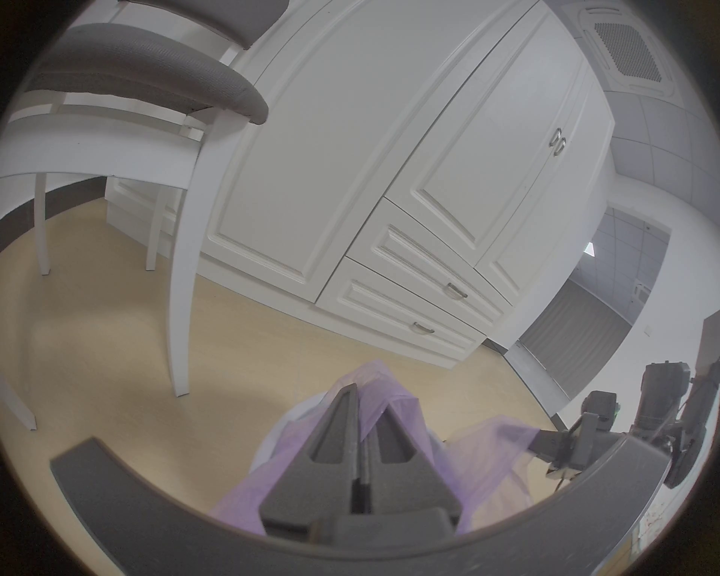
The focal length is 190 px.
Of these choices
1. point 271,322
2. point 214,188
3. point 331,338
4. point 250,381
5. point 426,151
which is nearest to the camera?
point 214,188

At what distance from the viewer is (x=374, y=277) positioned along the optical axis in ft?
1.85

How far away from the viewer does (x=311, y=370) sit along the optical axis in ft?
1.56

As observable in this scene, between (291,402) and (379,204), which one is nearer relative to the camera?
(291,402)

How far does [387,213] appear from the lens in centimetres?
47.3

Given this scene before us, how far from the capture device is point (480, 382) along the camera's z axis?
100.5 centimetres

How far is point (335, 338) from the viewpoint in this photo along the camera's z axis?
64.2 cm

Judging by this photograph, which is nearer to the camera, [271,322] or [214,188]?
[214,188]

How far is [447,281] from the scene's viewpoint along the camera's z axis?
613mm

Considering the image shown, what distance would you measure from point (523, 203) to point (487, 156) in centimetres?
22.9

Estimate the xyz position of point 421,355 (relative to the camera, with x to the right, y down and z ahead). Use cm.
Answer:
(26.9, 29.1, 80.5)

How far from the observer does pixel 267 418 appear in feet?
1.02

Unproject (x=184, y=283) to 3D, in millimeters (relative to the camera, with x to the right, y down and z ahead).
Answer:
(-177, -5, 155)

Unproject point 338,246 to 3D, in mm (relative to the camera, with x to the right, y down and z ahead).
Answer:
(-56, -111, 501)

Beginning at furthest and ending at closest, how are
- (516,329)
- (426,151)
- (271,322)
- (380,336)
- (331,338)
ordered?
(516,329) → (380,336) → (331,338) → (271,322) → (426,151)

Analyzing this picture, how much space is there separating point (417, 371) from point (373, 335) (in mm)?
269

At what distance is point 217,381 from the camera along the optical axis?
12.05 inches

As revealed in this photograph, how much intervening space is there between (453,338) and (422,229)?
1.693 ft

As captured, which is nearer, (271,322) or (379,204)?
(379,204)

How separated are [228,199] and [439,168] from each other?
532 mm

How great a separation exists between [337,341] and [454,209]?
0.55m

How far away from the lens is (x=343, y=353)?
1.983 feet

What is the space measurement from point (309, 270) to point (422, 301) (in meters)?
0.38
